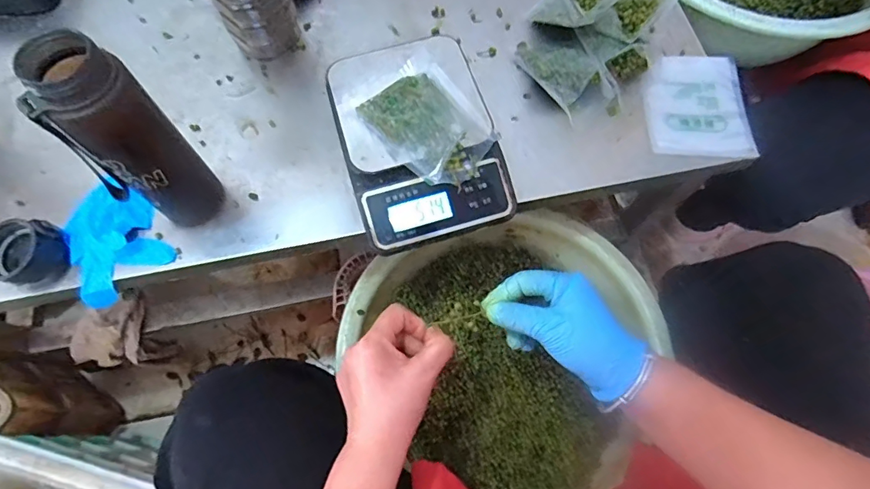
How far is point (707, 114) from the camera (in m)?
0.52
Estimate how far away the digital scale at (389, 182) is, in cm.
48.7
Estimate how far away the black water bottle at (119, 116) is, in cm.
39.9
